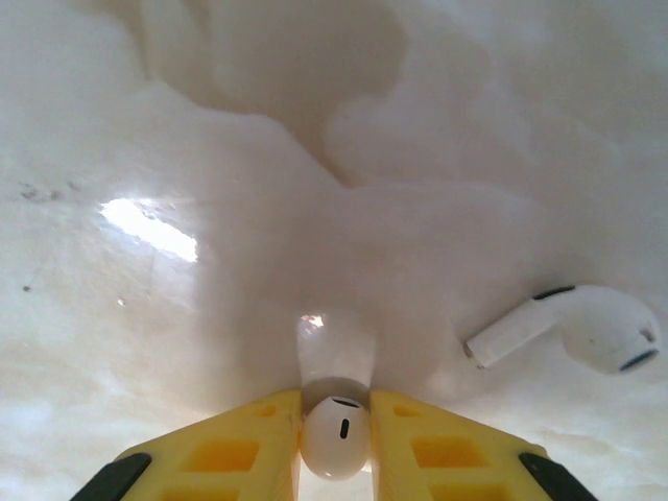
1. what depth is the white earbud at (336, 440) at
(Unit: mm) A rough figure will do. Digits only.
87
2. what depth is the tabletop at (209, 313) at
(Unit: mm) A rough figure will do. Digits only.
80
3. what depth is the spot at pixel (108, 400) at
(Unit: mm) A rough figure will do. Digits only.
90
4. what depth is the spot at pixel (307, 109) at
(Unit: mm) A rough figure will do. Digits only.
64
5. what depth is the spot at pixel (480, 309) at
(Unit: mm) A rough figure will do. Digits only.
82
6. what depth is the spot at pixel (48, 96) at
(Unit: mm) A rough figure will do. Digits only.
61
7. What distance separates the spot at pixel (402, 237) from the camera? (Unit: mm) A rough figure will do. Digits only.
74
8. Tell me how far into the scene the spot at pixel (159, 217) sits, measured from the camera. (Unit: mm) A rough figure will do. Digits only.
71
